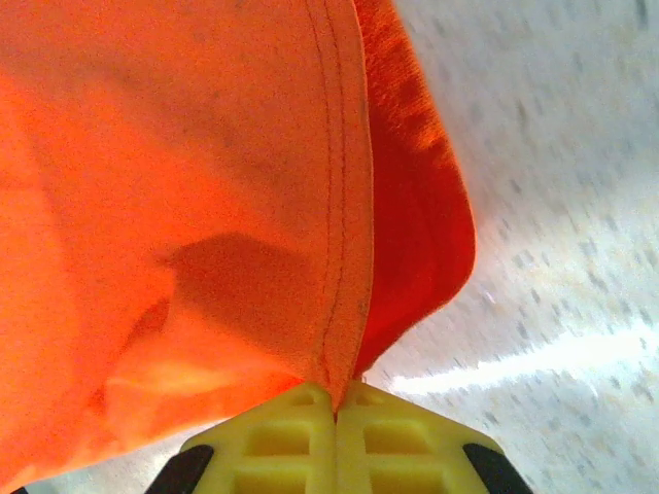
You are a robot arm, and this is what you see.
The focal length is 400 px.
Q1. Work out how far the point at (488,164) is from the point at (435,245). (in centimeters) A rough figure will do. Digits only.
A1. 3

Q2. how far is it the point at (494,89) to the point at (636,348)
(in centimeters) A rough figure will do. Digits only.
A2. 9

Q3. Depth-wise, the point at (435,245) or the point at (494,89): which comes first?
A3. point at (494,89)

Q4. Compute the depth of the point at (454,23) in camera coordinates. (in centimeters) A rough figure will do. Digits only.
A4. 11

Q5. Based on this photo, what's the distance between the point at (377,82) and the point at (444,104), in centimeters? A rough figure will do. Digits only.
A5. 2

